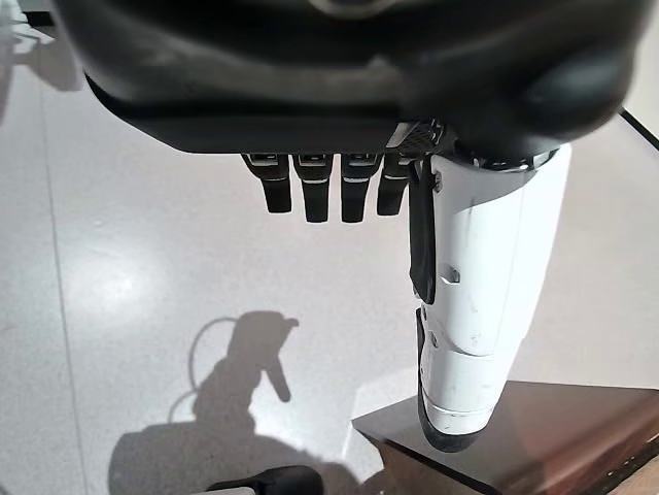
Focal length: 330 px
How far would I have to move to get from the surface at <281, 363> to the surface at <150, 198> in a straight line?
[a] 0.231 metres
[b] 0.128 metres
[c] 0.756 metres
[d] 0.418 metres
[d] 0.418 metres

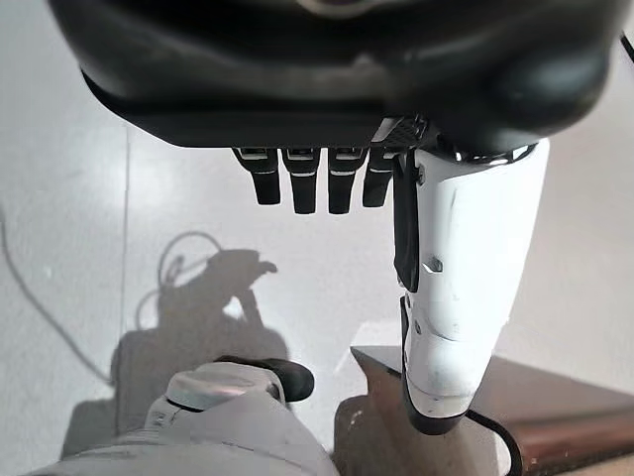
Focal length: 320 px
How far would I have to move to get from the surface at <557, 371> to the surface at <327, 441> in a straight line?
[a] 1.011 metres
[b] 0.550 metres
[b] 0.550 metres

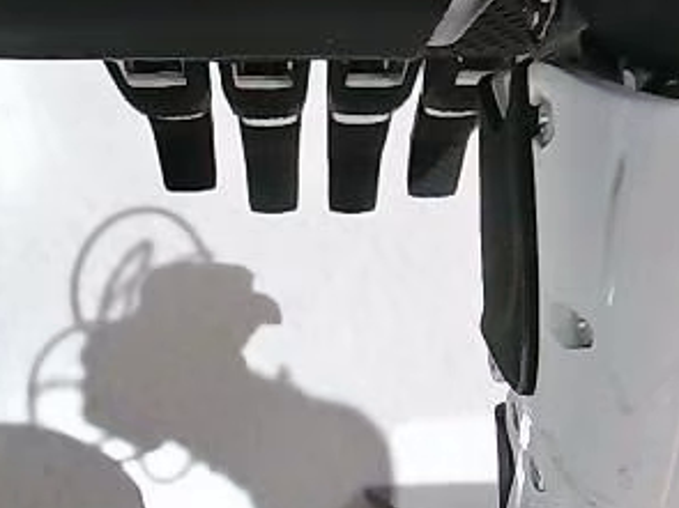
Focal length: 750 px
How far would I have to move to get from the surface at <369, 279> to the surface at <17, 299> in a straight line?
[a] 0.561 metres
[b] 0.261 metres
[b] 0.261 metres

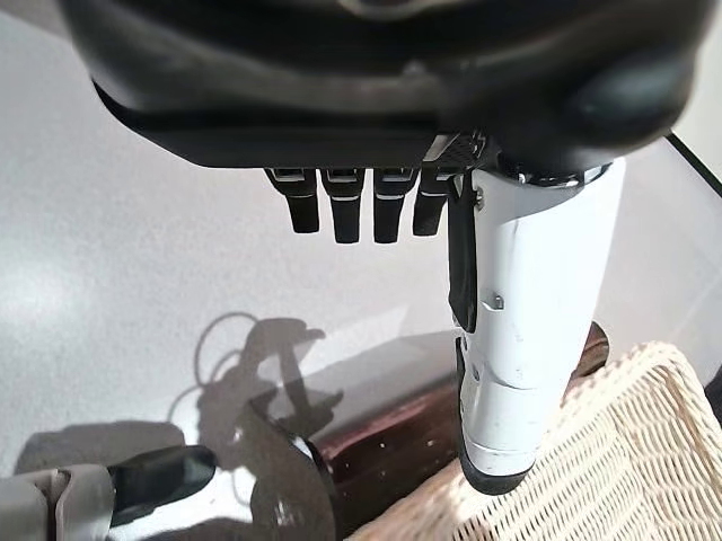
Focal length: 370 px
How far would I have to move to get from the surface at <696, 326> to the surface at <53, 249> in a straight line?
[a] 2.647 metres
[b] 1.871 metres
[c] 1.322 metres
[c] 1.322 metres

